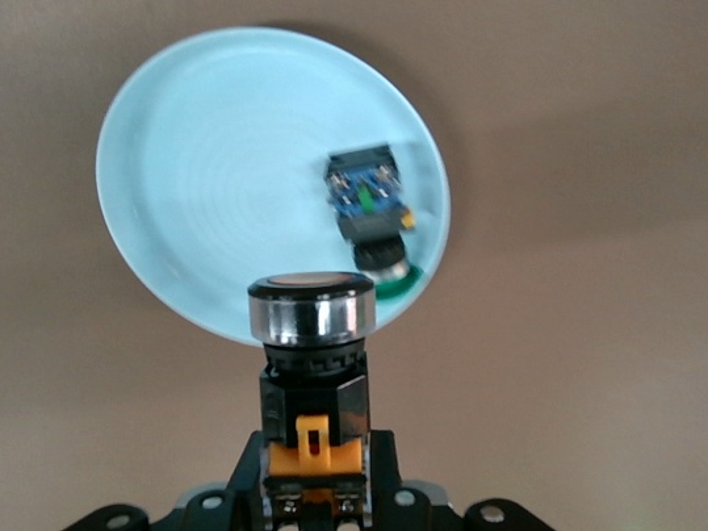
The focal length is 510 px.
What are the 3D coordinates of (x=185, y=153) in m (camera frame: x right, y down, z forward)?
(-0.090, -0.060, 0.272)

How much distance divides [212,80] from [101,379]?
244 mm

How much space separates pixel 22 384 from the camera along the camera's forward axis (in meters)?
0.382

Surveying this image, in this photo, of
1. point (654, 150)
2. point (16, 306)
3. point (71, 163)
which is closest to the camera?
point (654, 150)

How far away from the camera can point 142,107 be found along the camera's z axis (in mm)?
253

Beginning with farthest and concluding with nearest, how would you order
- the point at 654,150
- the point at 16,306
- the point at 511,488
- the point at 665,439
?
the point at 511,488 → the point at 665,439 → the point at 16,306 → the point at 654,150

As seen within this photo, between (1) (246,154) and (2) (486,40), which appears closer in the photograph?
(2) (486,40)

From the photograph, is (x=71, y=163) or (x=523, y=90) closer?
(x=523, y=90)

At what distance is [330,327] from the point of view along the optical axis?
136 millimetres

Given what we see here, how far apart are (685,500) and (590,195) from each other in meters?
0.309

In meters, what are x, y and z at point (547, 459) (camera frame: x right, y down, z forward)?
(0.152, 0.152, 0.397)

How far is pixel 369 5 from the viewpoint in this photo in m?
0.230

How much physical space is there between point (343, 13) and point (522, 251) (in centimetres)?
16.1

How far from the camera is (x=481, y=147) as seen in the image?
26.3 centimetres

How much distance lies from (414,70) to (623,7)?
95 millimetres

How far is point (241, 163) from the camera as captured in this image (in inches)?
10.77

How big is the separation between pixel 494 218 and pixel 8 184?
0.278 meters

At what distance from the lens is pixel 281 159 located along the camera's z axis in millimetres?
271

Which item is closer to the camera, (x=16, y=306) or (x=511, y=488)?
(x=16, y=306)

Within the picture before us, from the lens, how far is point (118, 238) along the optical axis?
0.933 ft

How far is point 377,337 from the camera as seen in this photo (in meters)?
0.337

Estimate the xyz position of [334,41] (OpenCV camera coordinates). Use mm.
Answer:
(-9, -105, 239)

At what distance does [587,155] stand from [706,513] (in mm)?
358
